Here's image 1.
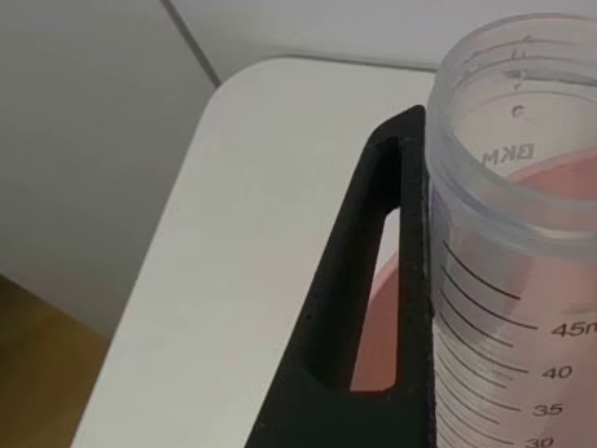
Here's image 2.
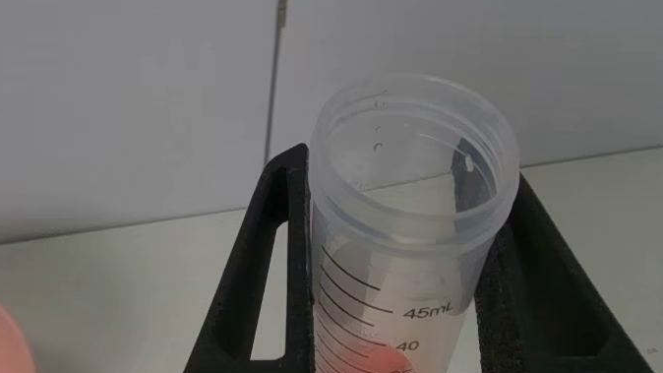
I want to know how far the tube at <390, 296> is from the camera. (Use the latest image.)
The depth at the tube at <390, 296> is 0.102 metres.
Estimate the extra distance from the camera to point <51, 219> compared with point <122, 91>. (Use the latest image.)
From the camera, point <51, 219> is more distant than point <122, 91> by 0.061 metres.
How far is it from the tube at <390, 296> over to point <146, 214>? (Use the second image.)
The distance from the tube at <390, 296> to point <146, 214> is 0.356 metres.
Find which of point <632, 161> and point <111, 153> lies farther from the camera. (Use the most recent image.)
Seen from the camera, of point <632, 161> and point <111, 153> the further one is point <632, 161>.
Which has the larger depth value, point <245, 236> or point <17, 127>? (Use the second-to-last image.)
In terms of distance to the camera, between point <245, 236> and point <17, 127> the larger belongs to point <17, 127>.
